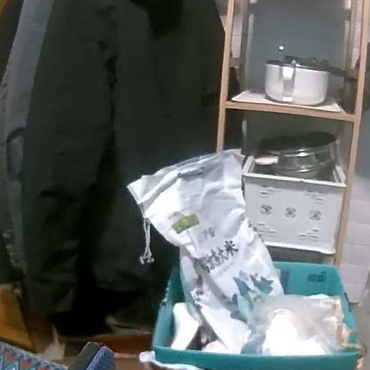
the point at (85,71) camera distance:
663 millimetres
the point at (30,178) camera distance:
660 millimetres
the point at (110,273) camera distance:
783 millimetres
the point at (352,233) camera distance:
1125 millimetres
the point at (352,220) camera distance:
1112 millimetres
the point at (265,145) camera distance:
950 millimetres
